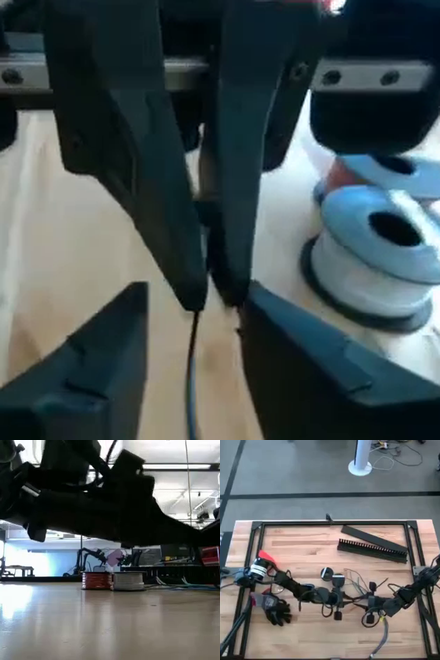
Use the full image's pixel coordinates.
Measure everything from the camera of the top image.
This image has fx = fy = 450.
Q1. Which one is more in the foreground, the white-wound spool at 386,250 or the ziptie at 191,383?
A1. The ziptie.

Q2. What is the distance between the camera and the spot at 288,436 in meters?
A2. 0.078 m.

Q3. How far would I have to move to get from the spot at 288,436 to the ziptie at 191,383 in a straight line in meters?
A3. 0.092 m.

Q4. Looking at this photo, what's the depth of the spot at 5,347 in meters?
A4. 0.157 m.

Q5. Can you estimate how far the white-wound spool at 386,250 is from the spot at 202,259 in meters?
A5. 0.129 m.

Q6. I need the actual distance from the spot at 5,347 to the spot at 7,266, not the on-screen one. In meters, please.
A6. 0.042 m.

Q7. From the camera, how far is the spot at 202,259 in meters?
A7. 0.096 m.

